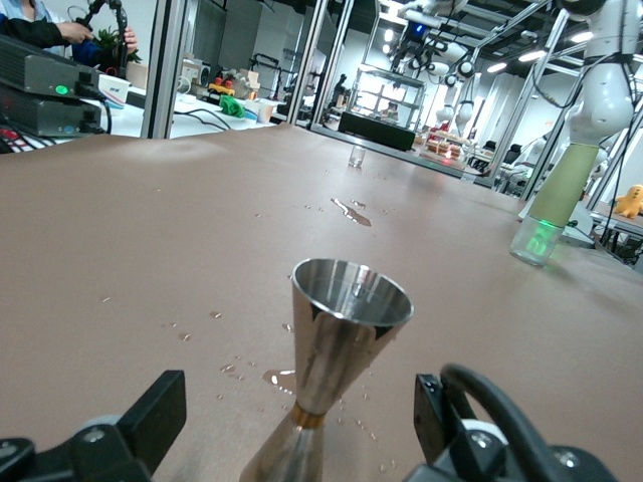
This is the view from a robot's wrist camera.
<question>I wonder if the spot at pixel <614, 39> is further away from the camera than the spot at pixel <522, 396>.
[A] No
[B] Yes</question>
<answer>B</answer>
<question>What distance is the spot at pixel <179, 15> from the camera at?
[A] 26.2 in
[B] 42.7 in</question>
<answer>A</answer>
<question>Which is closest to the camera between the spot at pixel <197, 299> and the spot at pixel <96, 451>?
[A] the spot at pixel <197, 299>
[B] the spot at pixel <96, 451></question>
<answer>B</answer>
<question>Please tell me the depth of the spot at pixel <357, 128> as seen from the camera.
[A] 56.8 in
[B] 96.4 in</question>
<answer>B</answer>
